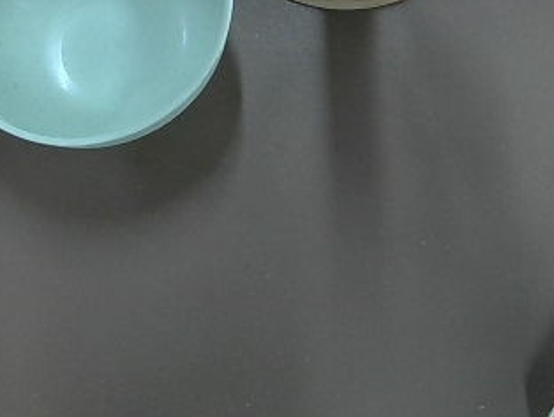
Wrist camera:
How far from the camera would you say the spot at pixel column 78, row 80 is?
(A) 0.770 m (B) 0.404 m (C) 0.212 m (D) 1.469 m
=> B
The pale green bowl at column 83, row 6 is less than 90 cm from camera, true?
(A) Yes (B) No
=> A
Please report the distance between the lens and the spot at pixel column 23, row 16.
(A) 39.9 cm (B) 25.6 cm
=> A
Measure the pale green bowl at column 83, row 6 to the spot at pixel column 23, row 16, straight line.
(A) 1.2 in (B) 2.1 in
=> A
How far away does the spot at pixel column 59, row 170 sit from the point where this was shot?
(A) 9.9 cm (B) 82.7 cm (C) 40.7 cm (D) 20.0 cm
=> C
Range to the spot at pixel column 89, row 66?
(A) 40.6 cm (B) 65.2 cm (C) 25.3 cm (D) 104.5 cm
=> A
